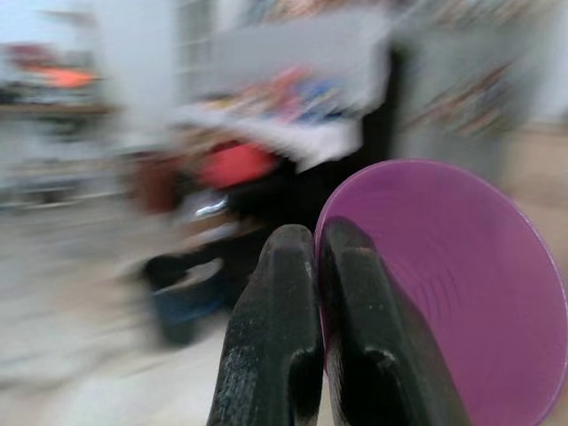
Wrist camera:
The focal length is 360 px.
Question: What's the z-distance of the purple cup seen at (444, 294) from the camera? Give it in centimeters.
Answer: About 11.9 centimeters.

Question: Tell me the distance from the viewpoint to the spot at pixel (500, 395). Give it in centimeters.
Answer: Roughly 9.4 centimeters.

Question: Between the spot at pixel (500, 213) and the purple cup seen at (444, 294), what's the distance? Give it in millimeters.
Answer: Around 31 millimeters, point to point.

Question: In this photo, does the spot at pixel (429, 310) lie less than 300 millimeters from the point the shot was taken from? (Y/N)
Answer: Y

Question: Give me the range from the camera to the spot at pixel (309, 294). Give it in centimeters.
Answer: Estimated at 6.3 centimeters.

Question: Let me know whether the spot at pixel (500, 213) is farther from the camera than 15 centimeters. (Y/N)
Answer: N

